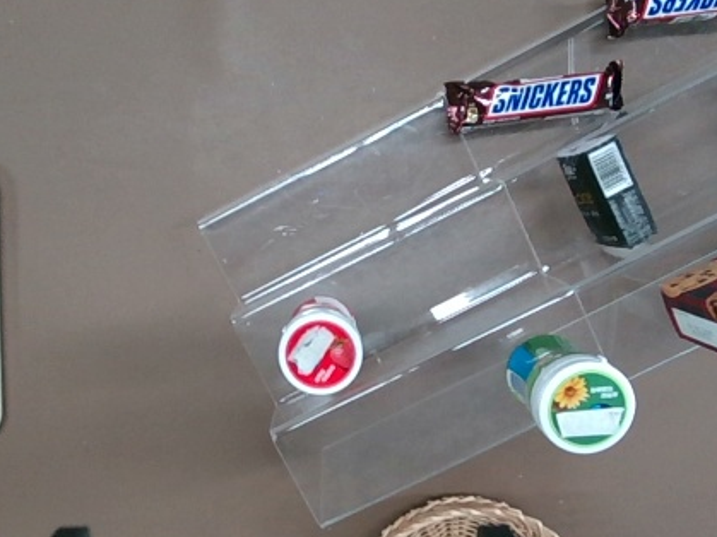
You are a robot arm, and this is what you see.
Query: Depth estimate for point x=493, y=129, please.
Result: 55.7 cm.
Query: Estimate the distance from the camera to point x=41, y=399.
Result: 58.5 cm.
Query: How much greater is the camera distance to point x=577, y=536 than to point x=302, y=486?
Result: 10.3 cm.
Query: Checking: how far is point x=476, y=452 from my camera right now?
Result: 52.0 cm.
Query: Estimate the distance from the camera to point x=76, y=440.
Result: 59.1 cm.
Query: how far away is point x=548, y=513 from the camera in this shot
Result: 60.9 cm.
Query: Could you work out the distance between point x=493, y=129 and point x=302, y=486?
Result: 32.1 cm.
Query: Estimate the true distance between point x=76, y=440 and point x=577, y=536.
Result: 45.8 cm.
